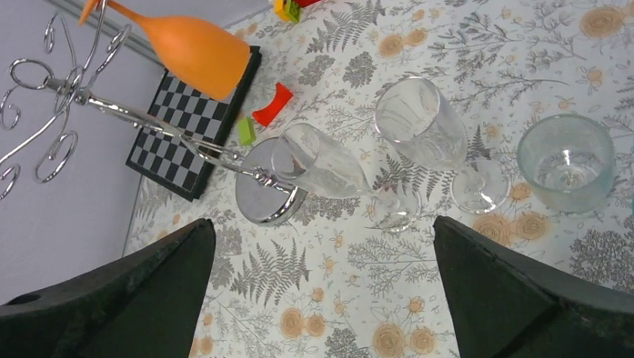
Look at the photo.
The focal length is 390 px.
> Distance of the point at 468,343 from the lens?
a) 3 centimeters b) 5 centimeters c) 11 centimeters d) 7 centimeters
c
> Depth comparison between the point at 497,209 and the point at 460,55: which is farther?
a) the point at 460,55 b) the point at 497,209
a
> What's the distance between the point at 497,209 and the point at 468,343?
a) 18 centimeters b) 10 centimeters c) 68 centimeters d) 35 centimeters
d
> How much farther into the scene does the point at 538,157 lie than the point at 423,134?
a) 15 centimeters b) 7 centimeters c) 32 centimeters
b
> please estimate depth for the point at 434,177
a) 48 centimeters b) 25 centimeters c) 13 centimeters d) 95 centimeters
a
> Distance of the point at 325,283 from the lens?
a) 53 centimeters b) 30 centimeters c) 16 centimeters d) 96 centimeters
a
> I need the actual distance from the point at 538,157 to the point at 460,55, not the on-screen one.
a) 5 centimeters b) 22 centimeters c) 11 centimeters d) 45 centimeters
b
